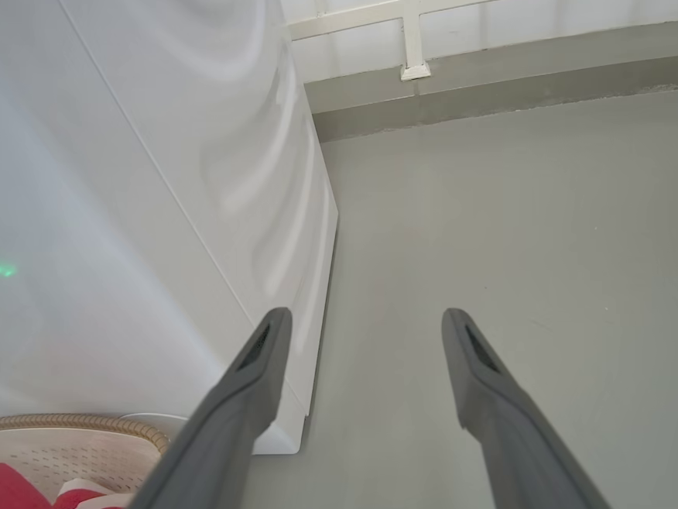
**Question:** Does point (361,48) sit beyond the 80 centimeters mark from the camera?
**Answer:** Yes

**Question:** Which is the more faraway one, point (551,273) or point (179,412)? Answer in a sentence.
**Answer:** The farther one is point (551,273).

**Question:** Given point (282,93) and point (429,69), return the one closer to the camera. Answer in a sentence.
**Answer:** I'd say point (282,93).

